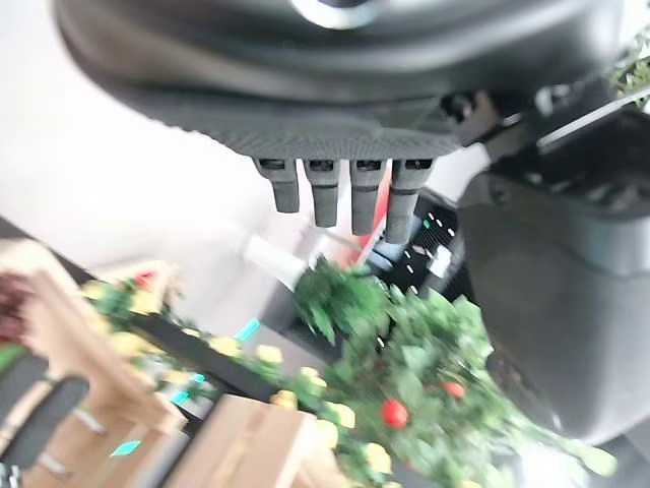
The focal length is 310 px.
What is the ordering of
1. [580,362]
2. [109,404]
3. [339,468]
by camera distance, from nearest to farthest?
[580,362]
[339,468]
[109,404]

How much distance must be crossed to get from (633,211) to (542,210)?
0.014 m

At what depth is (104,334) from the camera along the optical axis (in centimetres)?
41.4

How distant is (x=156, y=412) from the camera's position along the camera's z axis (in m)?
0.532

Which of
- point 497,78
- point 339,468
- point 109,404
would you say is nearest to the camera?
point 497,78

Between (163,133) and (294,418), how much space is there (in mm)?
1011

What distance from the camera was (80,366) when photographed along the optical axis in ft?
1.565

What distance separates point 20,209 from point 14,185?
6.4cm

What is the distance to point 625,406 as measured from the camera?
0.071 metres

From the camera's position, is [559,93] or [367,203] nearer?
[559,93]

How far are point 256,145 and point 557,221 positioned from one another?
2.55 inches

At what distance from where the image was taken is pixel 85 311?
1.308 ft

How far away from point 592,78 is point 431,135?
2.6 cm

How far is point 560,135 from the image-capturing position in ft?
0.202

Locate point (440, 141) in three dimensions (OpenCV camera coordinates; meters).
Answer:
(0.020, -0.023, 0.065)

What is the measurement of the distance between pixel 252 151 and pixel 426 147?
4.0 centimetres

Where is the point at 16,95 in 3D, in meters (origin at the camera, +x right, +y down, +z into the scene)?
(-0.644, -0.308, 0.595)

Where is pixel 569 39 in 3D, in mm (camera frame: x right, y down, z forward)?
(31, -29, 43)

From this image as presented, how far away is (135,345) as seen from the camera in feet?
1.384

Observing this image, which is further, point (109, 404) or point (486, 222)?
point (109, 404)

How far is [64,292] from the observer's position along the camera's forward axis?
0.382m

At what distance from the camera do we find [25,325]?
40.3cm

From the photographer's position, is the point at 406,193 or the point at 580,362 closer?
the point at 580,362
